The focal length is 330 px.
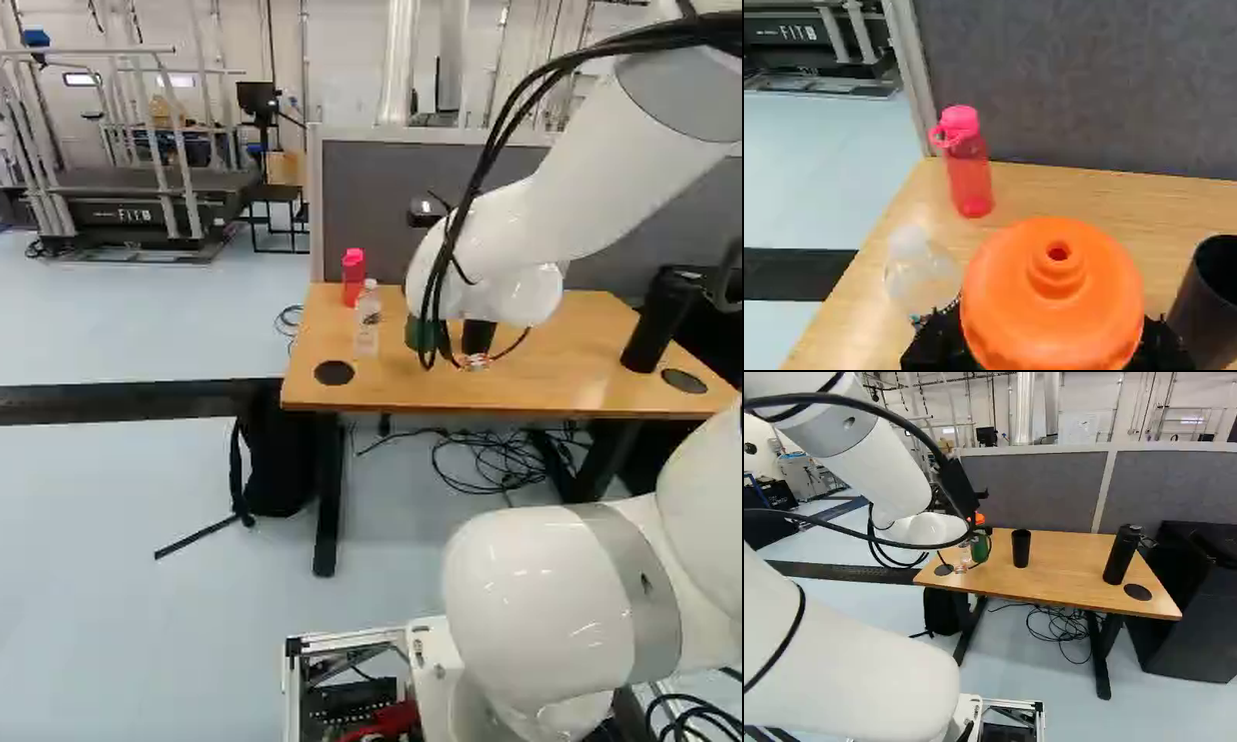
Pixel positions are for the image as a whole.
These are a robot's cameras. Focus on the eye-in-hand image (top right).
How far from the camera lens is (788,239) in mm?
1604

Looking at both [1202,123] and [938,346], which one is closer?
[938,346]

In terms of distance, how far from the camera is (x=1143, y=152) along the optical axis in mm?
631

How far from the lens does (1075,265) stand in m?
0.097

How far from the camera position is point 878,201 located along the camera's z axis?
5.791 ft

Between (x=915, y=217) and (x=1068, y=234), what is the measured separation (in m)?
0.496

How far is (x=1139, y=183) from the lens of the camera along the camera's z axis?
0.604 meters

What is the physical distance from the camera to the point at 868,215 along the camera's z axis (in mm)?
1686

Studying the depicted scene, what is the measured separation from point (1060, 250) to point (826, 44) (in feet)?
9.758

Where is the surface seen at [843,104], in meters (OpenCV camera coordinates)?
(-1.040, -0.553, 2.711)

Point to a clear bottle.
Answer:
(919,272)

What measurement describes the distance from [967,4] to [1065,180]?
322 mm

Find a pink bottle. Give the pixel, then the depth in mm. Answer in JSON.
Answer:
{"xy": [970, 176], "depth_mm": 518}

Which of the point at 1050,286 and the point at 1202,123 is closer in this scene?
the point at 1050,286

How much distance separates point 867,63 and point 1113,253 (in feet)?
9.116

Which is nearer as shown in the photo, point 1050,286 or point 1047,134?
point 1050,286

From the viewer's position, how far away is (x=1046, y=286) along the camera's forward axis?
9.8 centimetres

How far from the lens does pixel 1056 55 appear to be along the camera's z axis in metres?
0.578

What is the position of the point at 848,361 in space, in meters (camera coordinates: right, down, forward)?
(-0.165, 0.205, 0.380)
